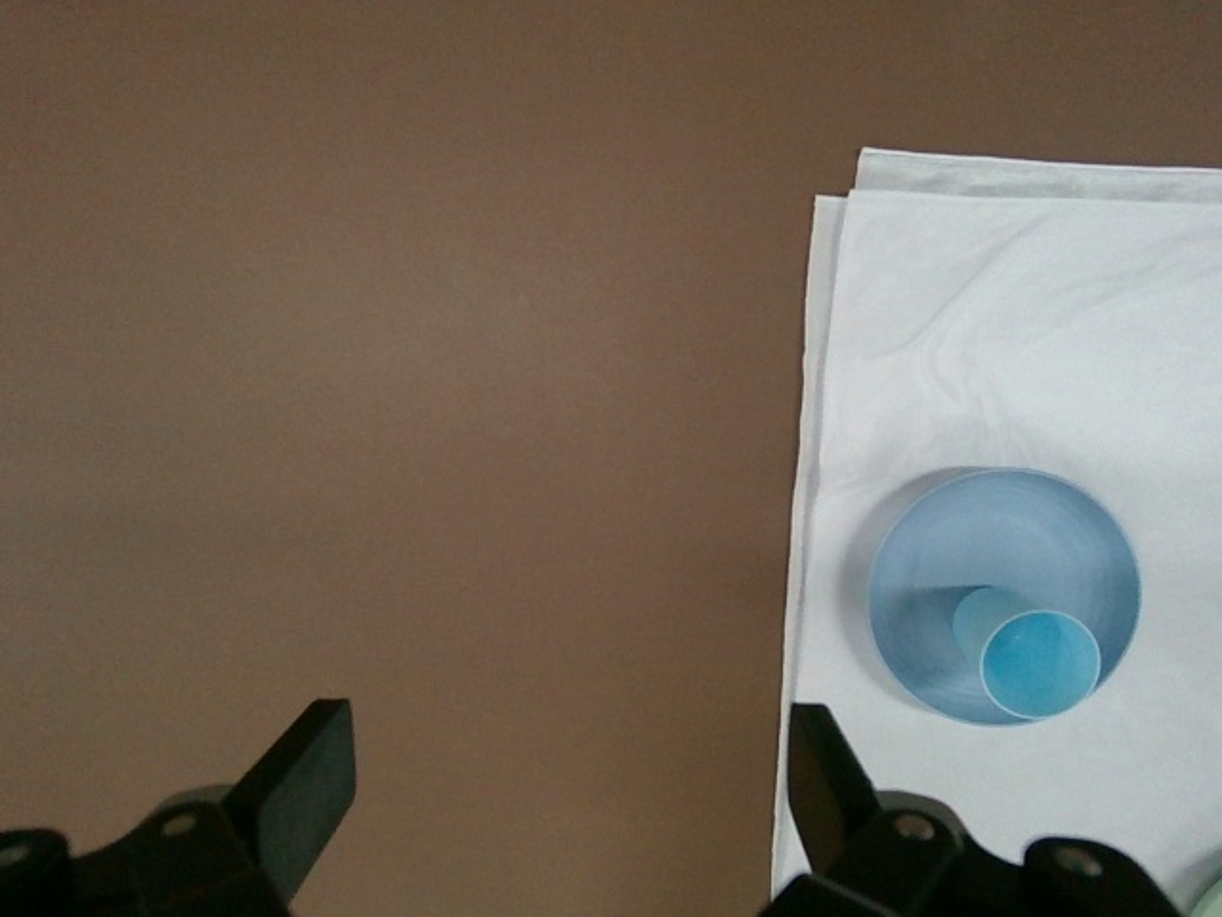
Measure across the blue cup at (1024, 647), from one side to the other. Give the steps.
True size: about 7.3 cm
Edges: (996, 704), (1043, 610)
Apparent size = sqrt((1043 - 996)^2 + (704 - 610)^2) = 105 px
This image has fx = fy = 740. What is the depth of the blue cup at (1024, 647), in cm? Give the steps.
Depth = focal length * true size / apparent size = 740 * 7.3 / 105 = 51.4 cm
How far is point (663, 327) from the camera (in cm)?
57.3
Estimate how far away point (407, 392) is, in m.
0.596
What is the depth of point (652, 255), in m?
0.568
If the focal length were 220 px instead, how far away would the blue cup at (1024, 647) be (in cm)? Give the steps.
Depth = focal length * true size / apparent size = 220 * 7.3 / 105 = 15.3 cm
